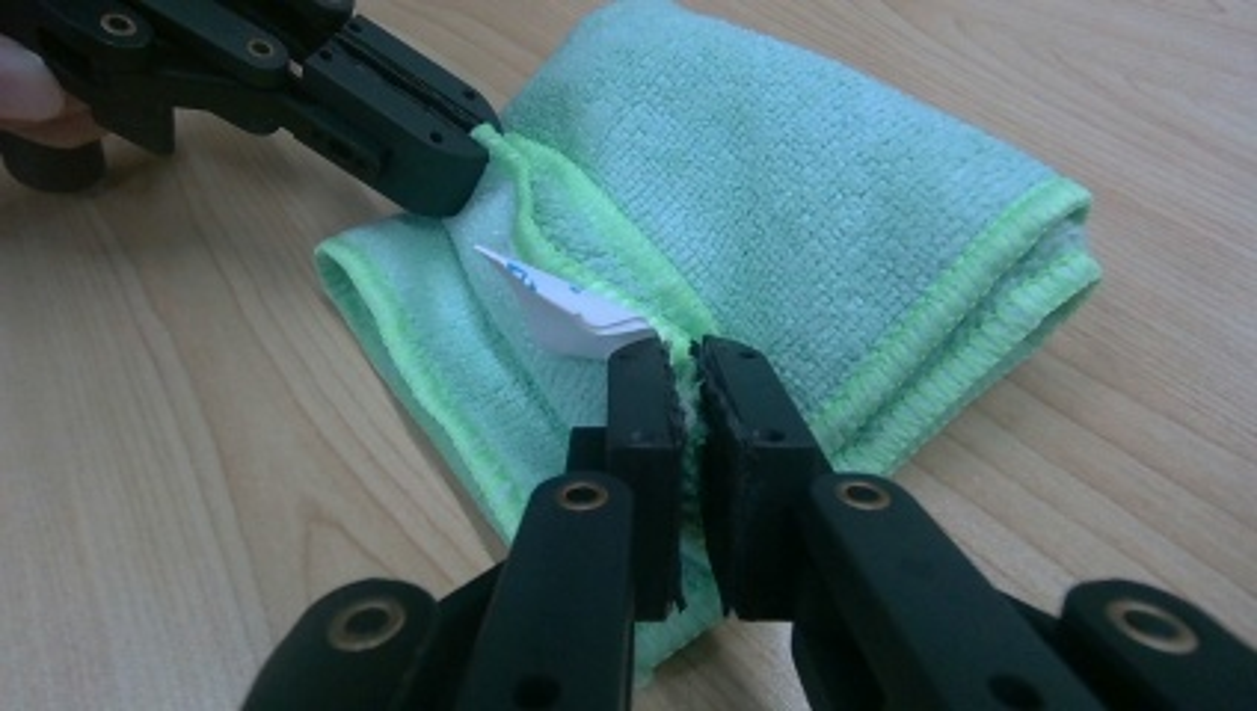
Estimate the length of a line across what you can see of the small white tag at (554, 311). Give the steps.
True size ≈ 1.1 cm
Endpoints: (541, 342), (568, 283)
Size in the image = √((568 − 541)² + (342 − 283)²) = 65 px
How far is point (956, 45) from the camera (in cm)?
19.9
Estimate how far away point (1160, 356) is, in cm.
12.6
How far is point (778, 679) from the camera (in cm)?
9.9
